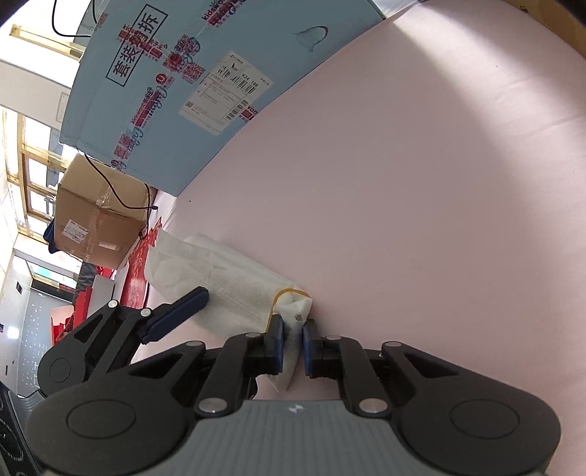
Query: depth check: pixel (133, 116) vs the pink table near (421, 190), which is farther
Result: pixel (133, 116)
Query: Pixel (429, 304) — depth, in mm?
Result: approximately 117 millimetres
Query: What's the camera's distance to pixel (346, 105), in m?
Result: approximately 0.212 metres
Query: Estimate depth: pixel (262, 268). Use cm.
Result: approximately 17.5 centimetres
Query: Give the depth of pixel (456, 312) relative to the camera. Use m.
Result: approximately 0.106 metres
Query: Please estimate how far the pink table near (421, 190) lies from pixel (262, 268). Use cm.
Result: approximately 10.8 centimetres
